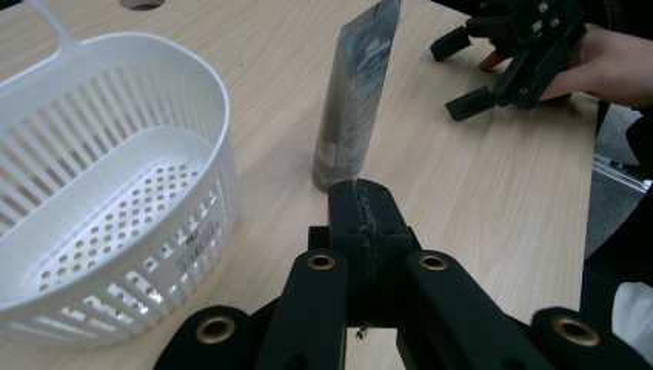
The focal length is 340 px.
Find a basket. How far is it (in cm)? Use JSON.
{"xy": [119, 173], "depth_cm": 23.9}
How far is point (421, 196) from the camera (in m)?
0.28
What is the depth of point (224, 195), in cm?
18.2
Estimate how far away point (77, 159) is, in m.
0.21
